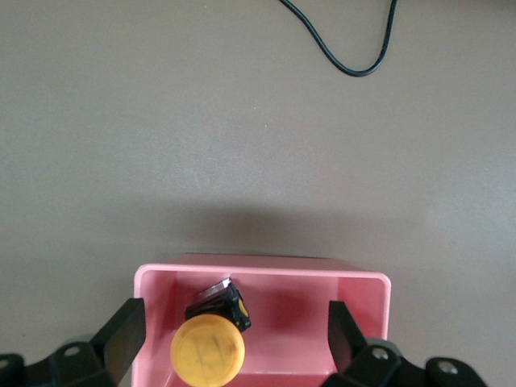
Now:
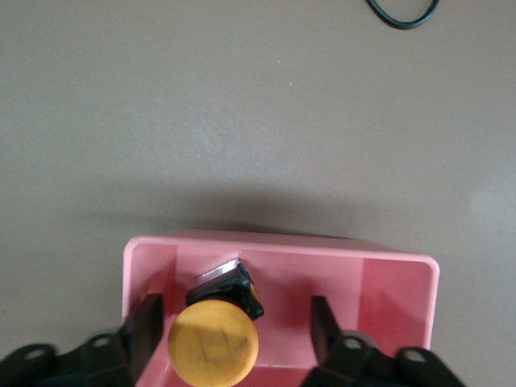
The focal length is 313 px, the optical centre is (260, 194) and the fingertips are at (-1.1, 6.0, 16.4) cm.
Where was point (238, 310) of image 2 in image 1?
[228, 322]
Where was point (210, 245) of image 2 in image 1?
[205, 269]
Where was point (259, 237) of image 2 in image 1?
[247, 261]
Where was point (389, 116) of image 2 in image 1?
[351, 149]
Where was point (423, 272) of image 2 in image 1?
[378, 285]
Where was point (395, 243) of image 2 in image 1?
[362, 259]
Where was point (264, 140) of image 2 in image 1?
[245, 175]
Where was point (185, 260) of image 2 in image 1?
[184, 282]
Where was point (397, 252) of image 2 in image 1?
[359, 270]
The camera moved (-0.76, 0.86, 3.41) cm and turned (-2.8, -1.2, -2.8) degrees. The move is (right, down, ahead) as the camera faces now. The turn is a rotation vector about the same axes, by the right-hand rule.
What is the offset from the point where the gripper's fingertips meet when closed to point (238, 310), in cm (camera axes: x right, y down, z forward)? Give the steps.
In image 1: (228, 322)
Lens distortion: small
Without the rotation = (228, 322) rotated by (2.8, 1.2, 2.8) degrees = (229, 303)
Shift in x = 229 − 238 = -9 px, too small to triangulate
Depth ≈ 13.6 cm
Right of the camera = (x − centre x) × depth ÷ focal length = (238 − 260) × 13.6 ÷ 313 = -1.0 cm
Down from the camera = (y − centre y) × depth ÷ focal length = (310 − 194) × 13.6 ÷ 313 = 5.0 cm
Offset = (right, down, depth) − fingertips = (-1.0, 5.0, 13.6) − (-1.1, 6.0, 16.4) = (0.1, -1.0, -2.8) cm
Would the fingertips close on that exact spot? maybe
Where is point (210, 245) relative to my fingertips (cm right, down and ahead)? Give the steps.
In image 1: (205, 269)
Lens distortion: small
Without the rotation = (205, 269) rotated by (2.8, 1.2, 2.8) degrees = (209, 250)
Shift in y = 250 − 245 = 5 px, too small to triangulate
Depth ≈ 14.6 cm
Right of the camera = (x − centre x) × depth ÷ focal length = (210 − 260) × 14.6 ÷ 313 = -2.3 cm
Down from the camera = (y − centre y) × depth ÷ focal length = (245 − 194) × 14.6 ÷ 313 = 2.4 cm
Offset = (right, down, depth) − fingertips = (-2.3, 2.4, 14.6) − (-1.1, 6.0, 16.4) = (-1.2, -3.6, -1.8) cm
Would the fingertips close on that exact spot? no
